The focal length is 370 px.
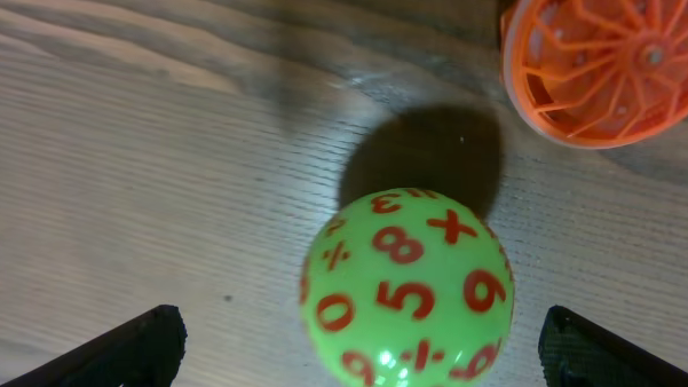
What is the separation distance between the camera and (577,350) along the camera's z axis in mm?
74

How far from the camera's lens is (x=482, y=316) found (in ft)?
0.295

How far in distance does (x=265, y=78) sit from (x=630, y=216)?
0.138 m

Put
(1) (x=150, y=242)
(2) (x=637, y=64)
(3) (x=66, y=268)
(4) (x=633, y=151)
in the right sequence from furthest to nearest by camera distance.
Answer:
(3) (x=66, y=268) > (1) (x=150, y=242) > (4) (x=633, y=151) > (2) (x=637, y=64)

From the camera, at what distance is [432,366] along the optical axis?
8.8 centimetres

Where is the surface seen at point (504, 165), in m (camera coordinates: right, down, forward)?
(0.056, -0.010, 0.128)

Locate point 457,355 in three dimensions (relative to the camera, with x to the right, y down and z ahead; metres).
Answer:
(0.027, 0.039, 0.089)

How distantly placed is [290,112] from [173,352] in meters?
0.084

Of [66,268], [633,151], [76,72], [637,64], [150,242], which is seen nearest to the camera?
[637,64]

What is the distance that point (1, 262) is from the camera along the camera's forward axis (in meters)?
0.209

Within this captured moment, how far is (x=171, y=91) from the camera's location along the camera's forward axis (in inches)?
5.56

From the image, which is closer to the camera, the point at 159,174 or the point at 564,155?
the point at 564,155

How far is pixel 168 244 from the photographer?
6.98 inches

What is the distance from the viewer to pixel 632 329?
0.148m

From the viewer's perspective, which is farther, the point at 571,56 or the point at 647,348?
the point at 647,348

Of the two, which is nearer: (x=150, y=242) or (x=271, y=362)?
(x=150, y=242)

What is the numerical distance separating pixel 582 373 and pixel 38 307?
0.898 feet

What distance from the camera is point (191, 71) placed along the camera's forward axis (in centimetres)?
13.6

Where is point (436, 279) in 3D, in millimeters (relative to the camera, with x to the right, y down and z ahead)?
(22, 21, 88)

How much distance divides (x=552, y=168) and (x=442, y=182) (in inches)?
1.47

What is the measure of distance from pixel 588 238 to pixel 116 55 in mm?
188

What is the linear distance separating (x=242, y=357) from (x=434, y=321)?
0.154 m

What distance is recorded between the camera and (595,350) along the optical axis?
69mm
